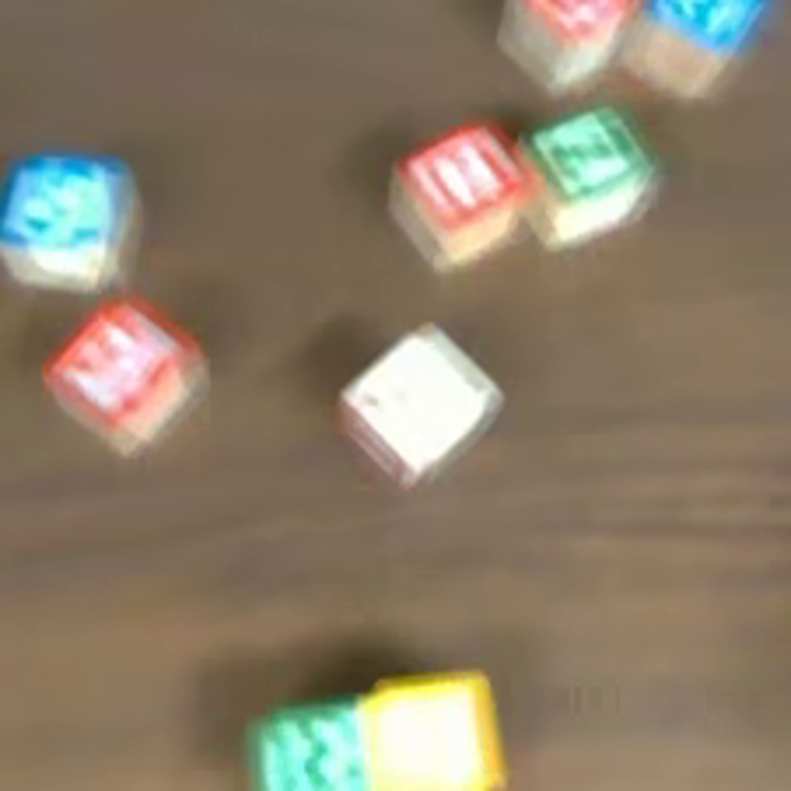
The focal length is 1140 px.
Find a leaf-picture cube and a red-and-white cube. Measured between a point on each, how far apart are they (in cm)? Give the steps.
Leaf-picture cube: pixel (61, 232), depth ≈ 36.1 cm
Red-and-white cube: pixel (575, 1), depth ≈ 39.2 cm
Offset in the image plane ≈ 19.0 cm
Depth offset = 39.2 - 36.1 = 3.1 cm
Distance = √(offset in the image plane² + depth offset²) = √(19.0² + 3.1²) = 19.3 cm
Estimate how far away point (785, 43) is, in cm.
42.3
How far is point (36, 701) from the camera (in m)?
0.34
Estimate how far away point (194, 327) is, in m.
0.38
